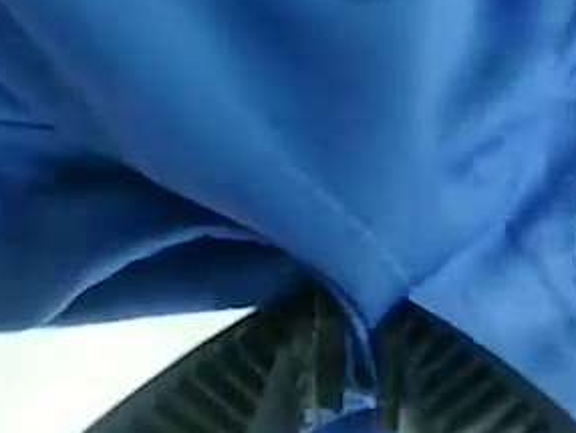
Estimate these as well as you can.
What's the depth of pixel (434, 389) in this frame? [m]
0.109 meters
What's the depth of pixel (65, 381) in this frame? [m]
0.200 meters
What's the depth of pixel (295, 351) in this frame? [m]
0.119 meters
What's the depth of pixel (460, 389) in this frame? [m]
0.108 meters
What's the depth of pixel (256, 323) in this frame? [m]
0.124 meters
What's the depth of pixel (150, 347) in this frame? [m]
0.198 meters
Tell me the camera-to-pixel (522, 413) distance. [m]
0.102 meters
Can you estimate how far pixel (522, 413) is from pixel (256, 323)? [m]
0.039 meters
